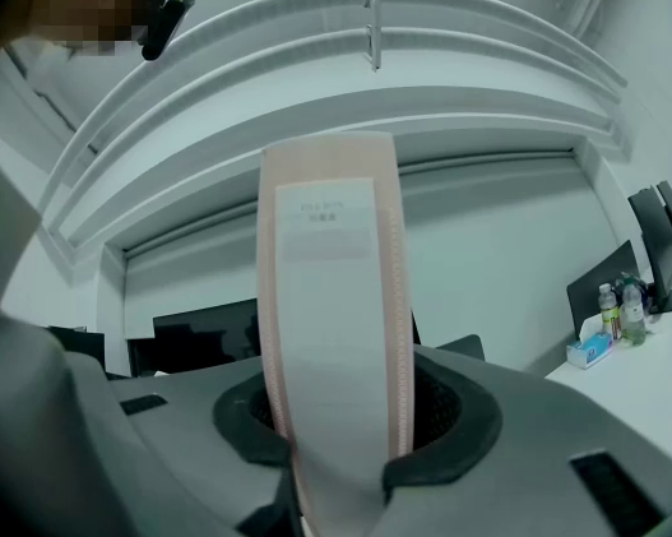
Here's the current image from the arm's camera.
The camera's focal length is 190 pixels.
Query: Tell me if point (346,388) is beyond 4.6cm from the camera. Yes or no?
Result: Yes
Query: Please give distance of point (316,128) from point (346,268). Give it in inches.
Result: 39.9in
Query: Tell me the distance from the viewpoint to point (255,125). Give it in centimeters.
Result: 74.2cm
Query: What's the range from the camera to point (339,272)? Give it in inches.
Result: 2.7in
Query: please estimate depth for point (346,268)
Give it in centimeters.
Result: 6.9cm
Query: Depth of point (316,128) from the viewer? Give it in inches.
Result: 31.8in
